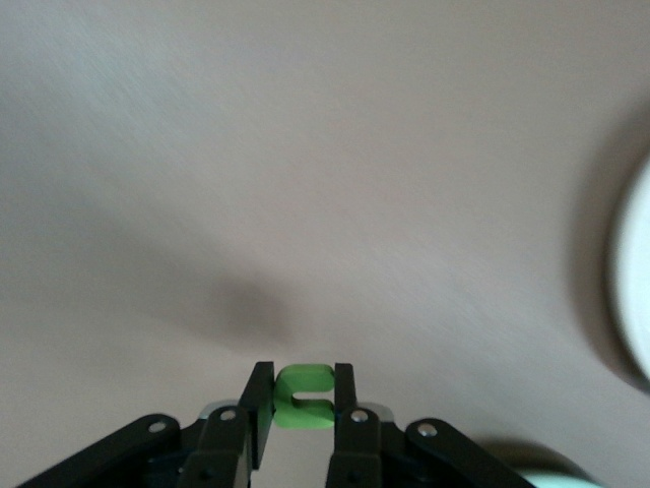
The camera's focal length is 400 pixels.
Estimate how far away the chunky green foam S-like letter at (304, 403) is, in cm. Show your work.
True size ≈ 2.3 cm
Endpoints: (304, 364), (304, 428)
Size in the image = 428 − 364 = 64 px
Depth = focal length × true size / size in the image = 400 × 2.3 / 64 = 14.4 cm
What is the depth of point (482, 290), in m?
0.211
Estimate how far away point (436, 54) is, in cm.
19.7
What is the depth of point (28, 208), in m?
0.182
